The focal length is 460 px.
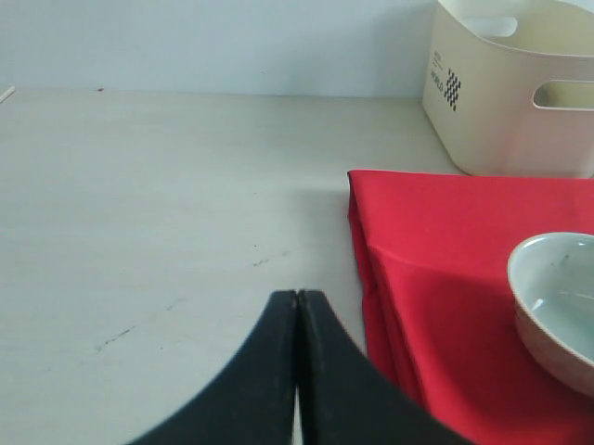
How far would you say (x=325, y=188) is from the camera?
45.5cm

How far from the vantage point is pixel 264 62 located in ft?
2.015

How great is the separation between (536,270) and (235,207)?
25.0 cm

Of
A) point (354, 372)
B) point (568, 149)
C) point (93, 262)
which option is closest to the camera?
point (354, 372)

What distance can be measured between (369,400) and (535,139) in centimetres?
43.2

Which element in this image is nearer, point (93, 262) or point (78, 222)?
point (93, 262)

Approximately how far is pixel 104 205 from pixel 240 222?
12.8 cm

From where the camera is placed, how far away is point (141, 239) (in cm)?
38.5

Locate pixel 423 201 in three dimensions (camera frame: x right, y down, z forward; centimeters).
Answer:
(10.9, 0.0, 38.8)

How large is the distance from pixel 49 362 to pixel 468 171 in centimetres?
40.8

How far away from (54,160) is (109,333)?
0.253 metres

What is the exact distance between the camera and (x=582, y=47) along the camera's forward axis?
52.6 cm

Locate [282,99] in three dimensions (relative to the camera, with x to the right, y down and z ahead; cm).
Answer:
(-1.8, -14.2, 63.2)

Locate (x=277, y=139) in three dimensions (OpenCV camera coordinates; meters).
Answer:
(-0.022, -0.074, 0.537)

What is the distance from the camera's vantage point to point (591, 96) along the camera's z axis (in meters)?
0.469

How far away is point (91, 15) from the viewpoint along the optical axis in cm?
57.7

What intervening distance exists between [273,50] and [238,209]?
0.278m

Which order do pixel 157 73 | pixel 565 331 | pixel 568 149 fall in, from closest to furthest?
pixel 565 331 < pixel 568 149 < pixel 157 73

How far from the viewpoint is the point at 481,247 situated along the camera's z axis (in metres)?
0.349

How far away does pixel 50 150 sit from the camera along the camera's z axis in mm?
500

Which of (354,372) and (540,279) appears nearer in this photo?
(354,372)

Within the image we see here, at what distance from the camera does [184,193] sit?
1.450 ft

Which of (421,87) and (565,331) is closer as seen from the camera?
(565,331)
